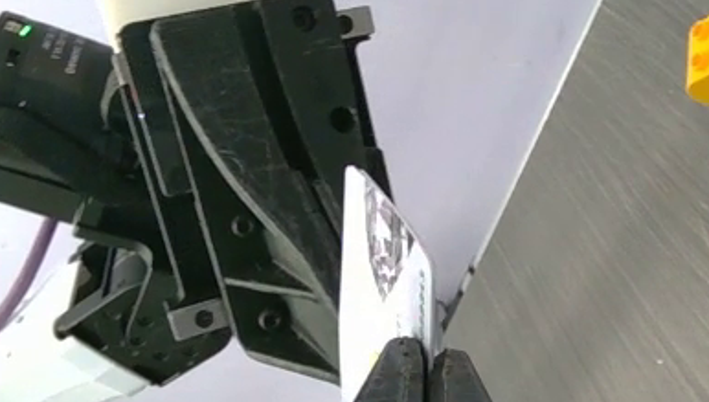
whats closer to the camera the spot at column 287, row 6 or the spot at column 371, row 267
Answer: the spot at column 371, row 267
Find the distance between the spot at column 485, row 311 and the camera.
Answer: 70.7 cm
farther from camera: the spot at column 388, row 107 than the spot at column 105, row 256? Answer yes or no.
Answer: yes
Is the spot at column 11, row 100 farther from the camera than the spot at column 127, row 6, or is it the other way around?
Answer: the spot at column 11, row 100
